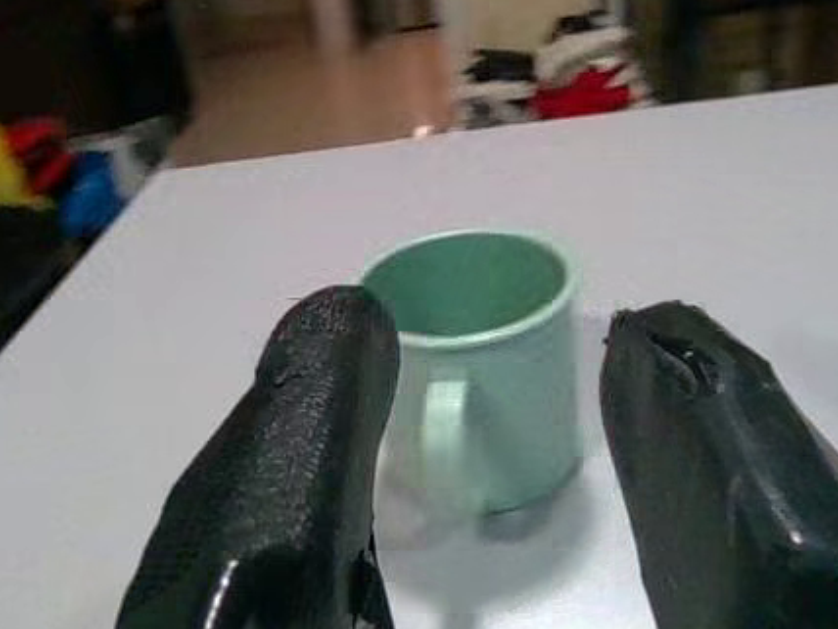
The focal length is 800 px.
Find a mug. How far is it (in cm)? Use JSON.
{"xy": [476, 363], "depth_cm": 27.4}
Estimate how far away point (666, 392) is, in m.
0.080
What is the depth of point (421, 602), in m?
0.270
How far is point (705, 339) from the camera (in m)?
0.081
